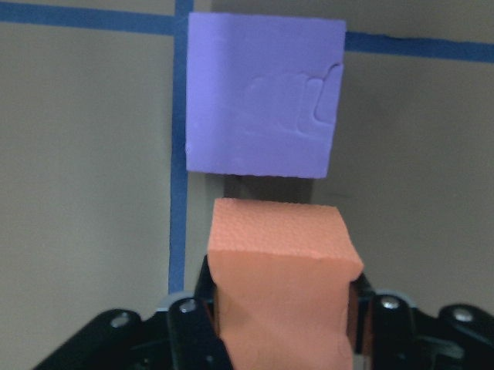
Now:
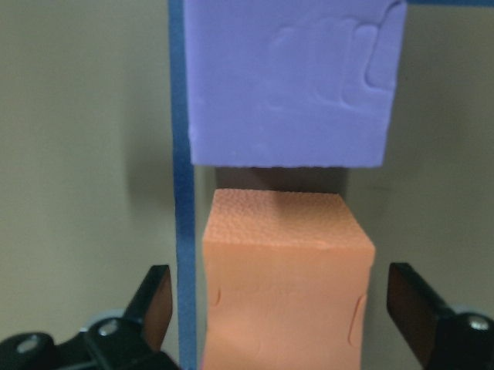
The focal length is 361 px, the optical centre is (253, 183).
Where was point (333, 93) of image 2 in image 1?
[291, 124]
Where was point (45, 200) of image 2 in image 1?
[63, 193]
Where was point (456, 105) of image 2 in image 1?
[398, 132]
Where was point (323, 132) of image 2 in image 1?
[283, 151]
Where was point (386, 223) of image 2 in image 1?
hidden
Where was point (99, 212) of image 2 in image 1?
[108, 205]
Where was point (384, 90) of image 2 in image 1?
[328, 124]
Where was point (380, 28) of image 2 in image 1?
[324, 81]
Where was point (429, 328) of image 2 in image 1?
on the gripper
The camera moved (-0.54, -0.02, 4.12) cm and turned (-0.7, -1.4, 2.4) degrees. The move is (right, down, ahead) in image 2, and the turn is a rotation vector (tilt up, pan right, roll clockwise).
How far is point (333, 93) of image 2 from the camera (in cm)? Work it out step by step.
Match in image 1: (291, 124)
Lens distortion: small
With the camera's turn undone = (291, 124) rotated by (0.7, 1.4, -2.4) degrees = (297, 118)
Disparity in x = 297 - 333 = -36 px
Pixels from centre = 297 - 253 = 44 px
Depth = (focal length × move right - pixels from centre × move ahead) / disparity = (361 × (-0.54) - 44 × 4.12) / (-36) = (-194.94 - 181.28) / (-36) = -376.22 / (-36) = 10.5 cm
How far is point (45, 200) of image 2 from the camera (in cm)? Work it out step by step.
Match in image 1: (63, 193)
Lens distortion: small
With the camera's turn undone = (63, 193) rotated by (0.7, 1.4, -2.4) degrees = (75, 196)
Disparity in x = 75 - 45 = 30 px
Pixels from centre = 75 - 253 = -178 px
Depth = (focal length × move right - pixels from centre × move ahead) / disparity = (361 × (-0.54) - (-178) × 4.12) / 30 = (-194.94 - (-733.36)) / 30 = 538.42 / 30 = 17.9 cm
